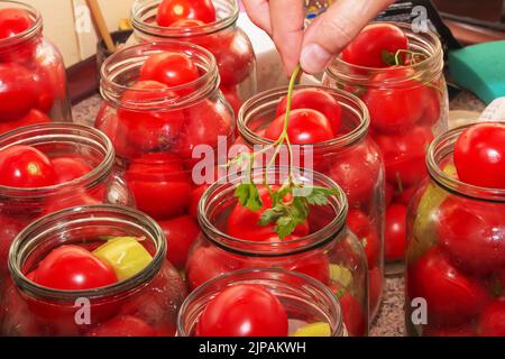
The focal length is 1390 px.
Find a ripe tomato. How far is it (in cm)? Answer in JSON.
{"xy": [244, 314], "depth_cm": 75.9}
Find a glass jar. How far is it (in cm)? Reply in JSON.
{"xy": [400, 118], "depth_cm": 104.4}
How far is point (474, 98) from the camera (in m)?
1.282
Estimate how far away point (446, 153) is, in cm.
94.3
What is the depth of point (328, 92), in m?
1.014
